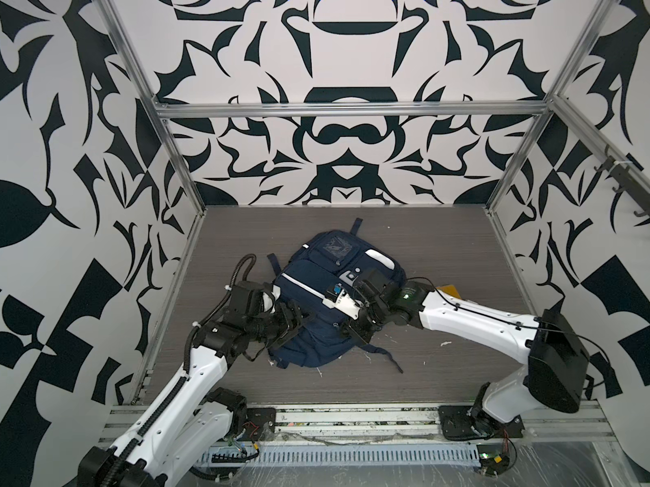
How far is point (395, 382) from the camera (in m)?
0.830
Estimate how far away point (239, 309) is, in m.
0.612
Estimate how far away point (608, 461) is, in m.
0.705
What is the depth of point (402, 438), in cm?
73.7
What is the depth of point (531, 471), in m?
0.696
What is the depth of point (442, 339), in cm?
89.2
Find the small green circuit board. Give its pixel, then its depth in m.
(494, 459), 0.714 m
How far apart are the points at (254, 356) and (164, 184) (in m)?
0.711
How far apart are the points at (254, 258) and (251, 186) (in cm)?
59.7
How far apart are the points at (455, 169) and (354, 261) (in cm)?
54.4
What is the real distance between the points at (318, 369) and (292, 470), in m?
0.226
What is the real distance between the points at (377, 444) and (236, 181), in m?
0.976
